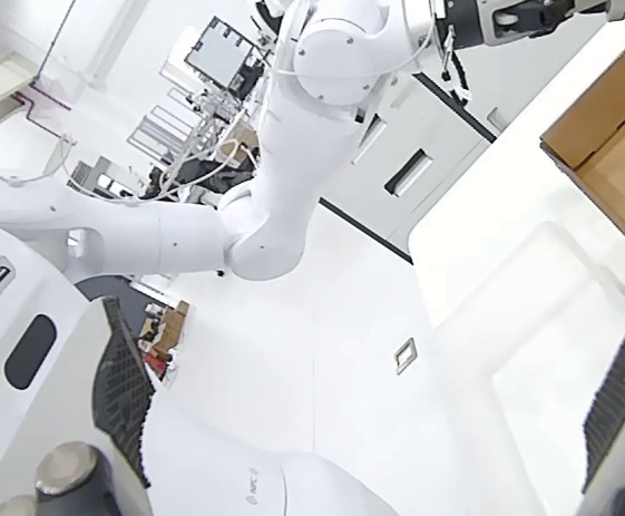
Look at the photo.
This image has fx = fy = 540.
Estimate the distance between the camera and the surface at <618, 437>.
about 0.071 m
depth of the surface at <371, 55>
about 0.471 m
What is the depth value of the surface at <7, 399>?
about 0.378 m
